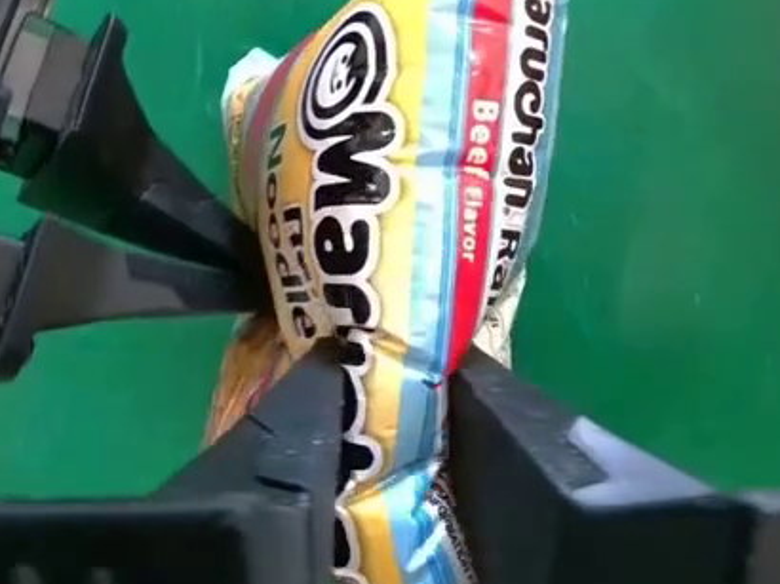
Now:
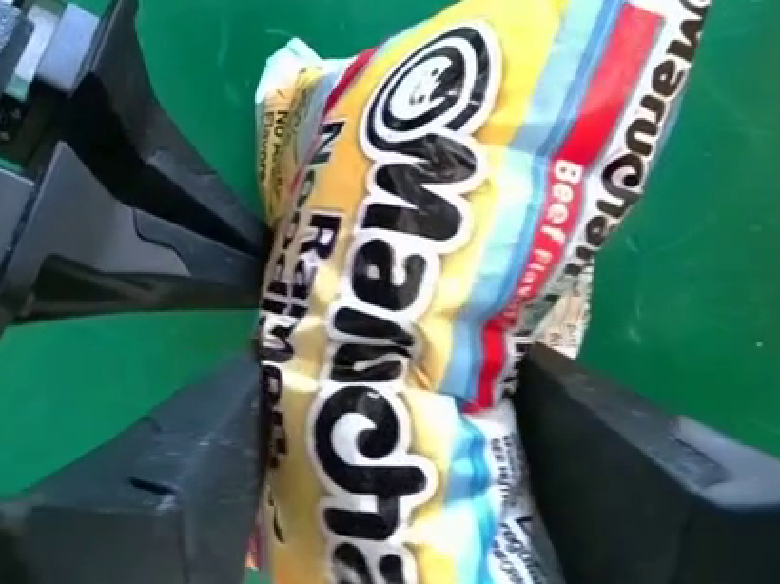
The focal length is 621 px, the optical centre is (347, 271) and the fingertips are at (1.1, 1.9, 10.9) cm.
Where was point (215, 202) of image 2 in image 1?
[209, 227]
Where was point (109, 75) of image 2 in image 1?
[97, 123]
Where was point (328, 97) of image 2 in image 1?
[270, 100]
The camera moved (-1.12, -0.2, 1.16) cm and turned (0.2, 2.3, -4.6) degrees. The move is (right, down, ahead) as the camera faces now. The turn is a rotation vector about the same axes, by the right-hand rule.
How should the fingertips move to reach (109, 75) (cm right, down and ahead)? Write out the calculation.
Match in image 1: (97, 123)
Lens distortion: small
Corrected for the turn = (97, 123) rotated by (-0.2, -2.3, 4.6) degrees = (81, 102)
Disparity in x = 81 - 109 = -28 px
Pixels from centre = 81 - 347 = -266 px
Depth = (focal length × move right - pixels from centre × move ahead) / disparity = (621 × (-1.12) - (-266) × 1.16) / (-28) = (-695.52 - (-308.56)) / (-28) = -386.96 / (-28) = 13.8 cm
Right of the camera = (x - centre x) × depth / focal length = (109 - 347) × 13.8 / 621 = -5.3 cm
Down from the camera = (y - centre y) × depth / focal length = (75 - 271) × 13.8 / 621 = -4.4 cm
From the fingertips = (right, down, depth) - fingertips = (-5.3, -4.4, 13.8) - (1.1, 1.9, 10.9) = (-6.4, -6.3, 2.9) cm
Between the fingers? no
